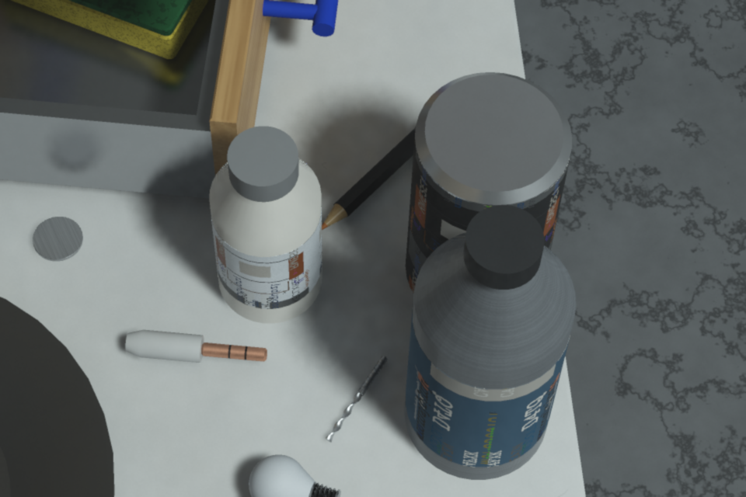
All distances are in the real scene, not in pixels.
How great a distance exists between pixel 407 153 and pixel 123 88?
144 millimetres

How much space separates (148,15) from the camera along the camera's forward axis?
905mm

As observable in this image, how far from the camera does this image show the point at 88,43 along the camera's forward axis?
929 mm

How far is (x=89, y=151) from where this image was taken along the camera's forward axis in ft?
2.83

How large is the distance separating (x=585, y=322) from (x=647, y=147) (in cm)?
19.4

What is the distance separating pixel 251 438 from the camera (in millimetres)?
839

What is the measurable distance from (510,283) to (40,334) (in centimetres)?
24.6

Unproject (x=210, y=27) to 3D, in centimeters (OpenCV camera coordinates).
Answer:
(-8.2, -11.1, 93.5)

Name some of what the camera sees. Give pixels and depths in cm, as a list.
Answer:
- bottle (266,227): 79.6 cm

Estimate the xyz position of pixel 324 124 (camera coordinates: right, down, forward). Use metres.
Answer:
(-0.024, -0.061, 0.921)

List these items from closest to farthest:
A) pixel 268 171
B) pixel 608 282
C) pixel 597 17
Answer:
pixel 268 171, pixel 608 282, pixel 597 17

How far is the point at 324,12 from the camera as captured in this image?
89.2 centimetres

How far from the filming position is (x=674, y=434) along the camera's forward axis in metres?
1.57

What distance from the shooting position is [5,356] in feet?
2.76

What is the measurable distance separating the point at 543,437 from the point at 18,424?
235 mm

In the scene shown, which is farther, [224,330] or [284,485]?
[224,330]

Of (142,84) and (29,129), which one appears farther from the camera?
(142,84)

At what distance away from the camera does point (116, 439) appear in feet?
2.75
